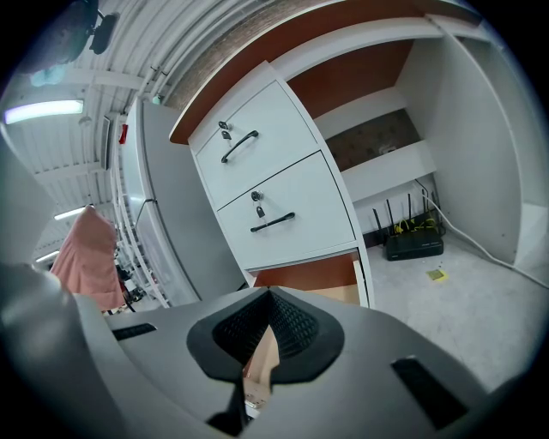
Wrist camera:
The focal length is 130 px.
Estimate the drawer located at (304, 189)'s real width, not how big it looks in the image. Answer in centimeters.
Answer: 17.7 centimeters
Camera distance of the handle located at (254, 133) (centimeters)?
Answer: 22.5 centimeters
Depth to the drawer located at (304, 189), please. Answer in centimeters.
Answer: 22.5 centimeters
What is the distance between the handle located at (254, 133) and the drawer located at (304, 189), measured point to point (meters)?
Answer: 0.149 meters
